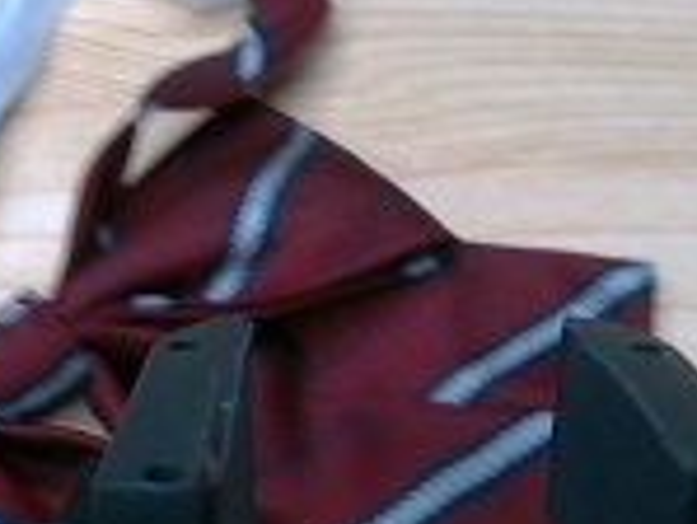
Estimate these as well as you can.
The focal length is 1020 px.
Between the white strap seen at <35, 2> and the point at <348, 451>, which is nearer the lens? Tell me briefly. The point at <348, 451>, I think.
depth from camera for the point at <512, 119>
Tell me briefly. The point at <512, 119> sits about 7.4 in away.
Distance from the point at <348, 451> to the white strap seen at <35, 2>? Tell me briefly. Estimated: 4.8 in.
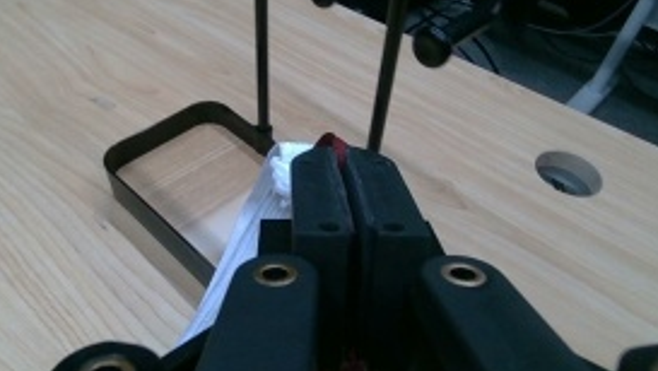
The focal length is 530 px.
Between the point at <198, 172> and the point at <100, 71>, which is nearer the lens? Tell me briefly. The point at <198, 172>, I think.
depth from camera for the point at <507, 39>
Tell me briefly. The point at <507, 39> sits about 71.9 in away.
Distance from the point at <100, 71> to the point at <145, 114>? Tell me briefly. Estimated: 3.0 in.
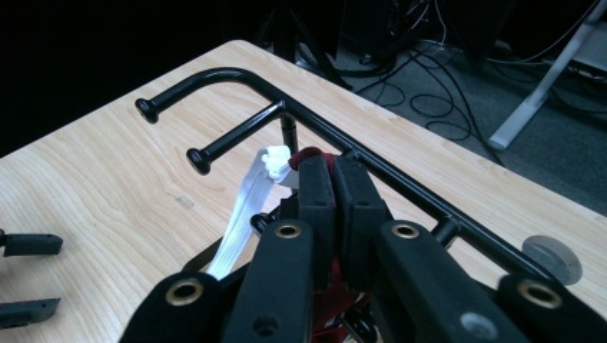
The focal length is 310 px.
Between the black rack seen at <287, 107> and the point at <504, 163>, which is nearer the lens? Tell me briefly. The black rack seen at <287, 107>, I think.
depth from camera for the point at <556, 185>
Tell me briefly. The point at <556, 185> sits about 44.6 in away.
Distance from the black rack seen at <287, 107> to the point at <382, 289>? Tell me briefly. Estimated: 3.8 in.
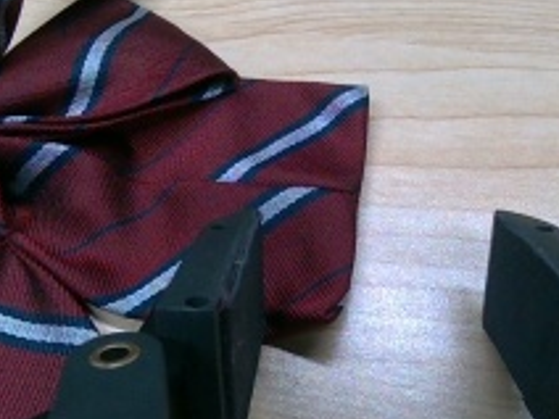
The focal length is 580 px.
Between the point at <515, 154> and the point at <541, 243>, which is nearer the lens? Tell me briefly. The point at <541, 243>, I think.
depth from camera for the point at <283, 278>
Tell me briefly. The point at <283, 278> sits about 4.5 in away.
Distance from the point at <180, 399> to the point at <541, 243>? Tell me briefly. Estimated: 2.1 in.
